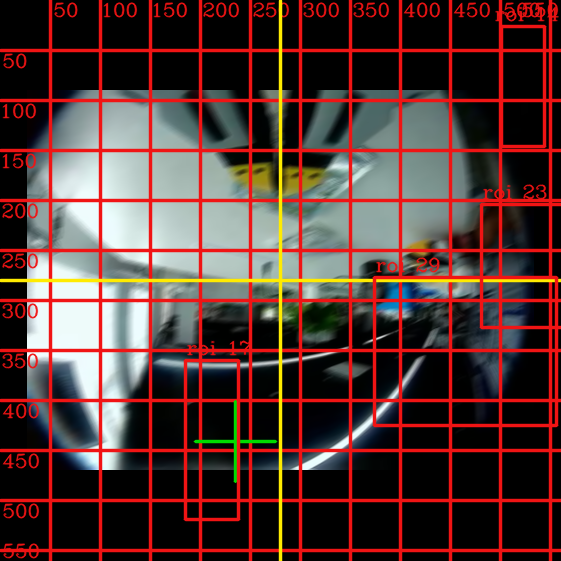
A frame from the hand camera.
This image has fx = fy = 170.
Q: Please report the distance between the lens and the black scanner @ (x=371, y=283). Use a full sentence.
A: The z-distance from the camera to the black scanner @ (x=371, y=283) is 45.4 centimeters.
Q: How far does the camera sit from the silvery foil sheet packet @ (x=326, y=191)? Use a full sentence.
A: The z-distance from the camera to the silvery foil sheet packet @ (x=326, y=191) is 19.0 centimeters.
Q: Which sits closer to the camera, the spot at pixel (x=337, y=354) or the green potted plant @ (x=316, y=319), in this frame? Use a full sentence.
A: Between the spot at pixel (x=337, y=354) and the green potted plant @ (x=316, y=319), the one that comes first in depth is the green potted plant @ (x=316, y=319).
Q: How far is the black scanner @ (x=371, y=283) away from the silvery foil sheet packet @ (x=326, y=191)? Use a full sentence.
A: A straight line from the black scanner @ (x=371, y=283) to the silvery foil sheet packet @ (x=326, y=191) would be 38.2 centimeters long.
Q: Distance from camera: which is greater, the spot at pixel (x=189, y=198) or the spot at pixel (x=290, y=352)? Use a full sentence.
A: Of the two, the spot at pixel (x=189, y=198) and the spot at pixel (x=290, y=352), the farther is the spot at pixel (x=290, y=352).
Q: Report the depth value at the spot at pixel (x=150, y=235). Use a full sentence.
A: In camera coordinates, the spot at pixel (x=150, y=235) has a depth of 36.4 centimeters.
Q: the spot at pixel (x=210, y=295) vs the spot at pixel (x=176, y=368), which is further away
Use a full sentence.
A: Between the spot at pixel (x=210, y=295) and the spot at pixel (x=176, y=368), the one lying at greater depth is the spot at pixel (x=176, y=368).
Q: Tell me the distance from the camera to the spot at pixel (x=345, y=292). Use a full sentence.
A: The z-distance from the camera to the spot at pixel (x=345, y=292) is 121.1 centimeters.
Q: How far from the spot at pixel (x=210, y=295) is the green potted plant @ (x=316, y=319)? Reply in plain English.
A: Straight-line distance, the green potted plant @ (x=316, y=319) to the spot at pixel (x=210, y=295): 72.4 centimeters.
